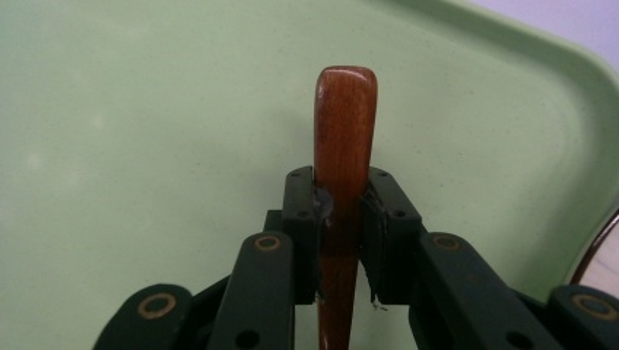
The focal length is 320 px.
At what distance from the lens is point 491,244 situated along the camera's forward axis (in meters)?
0.121

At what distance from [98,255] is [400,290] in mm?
148

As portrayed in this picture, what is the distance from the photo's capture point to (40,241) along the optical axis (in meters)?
0.162

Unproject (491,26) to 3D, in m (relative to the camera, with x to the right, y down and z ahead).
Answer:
(0.068, -0.055, 0.118)

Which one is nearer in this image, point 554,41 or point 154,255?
point 554,41

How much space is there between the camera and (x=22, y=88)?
0.166 m

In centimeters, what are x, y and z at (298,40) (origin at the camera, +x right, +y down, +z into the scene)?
(-0.5, -5.8, 13.8)

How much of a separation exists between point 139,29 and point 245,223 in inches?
4.24

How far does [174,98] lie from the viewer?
14.9 centimetres

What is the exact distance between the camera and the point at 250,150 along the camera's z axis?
14.1 centimetres

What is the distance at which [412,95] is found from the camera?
128 millimetres

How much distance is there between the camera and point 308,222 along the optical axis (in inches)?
2.92

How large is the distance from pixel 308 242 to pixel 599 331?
0.173 ft

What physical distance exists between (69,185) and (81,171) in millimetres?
10

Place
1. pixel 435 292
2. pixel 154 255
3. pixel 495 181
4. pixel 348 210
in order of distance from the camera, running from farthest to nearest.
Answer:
pixel 154 255
pixel 495 181
pixel 348 210
pixel 435 292

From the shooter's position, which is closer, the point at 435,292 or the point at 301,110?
the point at 435,292

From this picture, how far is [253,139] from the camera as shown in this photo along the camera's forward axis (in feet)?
0.462

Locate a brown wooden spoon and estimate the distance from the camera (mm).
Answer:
[343, 137], 86 mm
